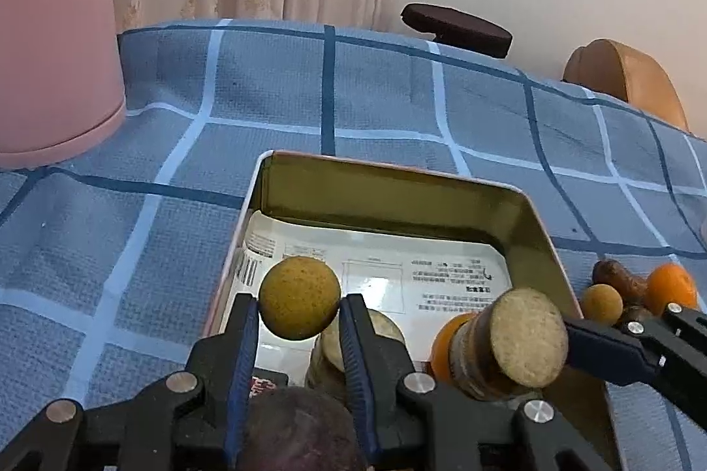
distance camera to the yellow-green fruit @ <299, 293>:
11.3 centimeters
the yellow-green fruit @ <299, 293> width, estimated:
2.4 centimeters
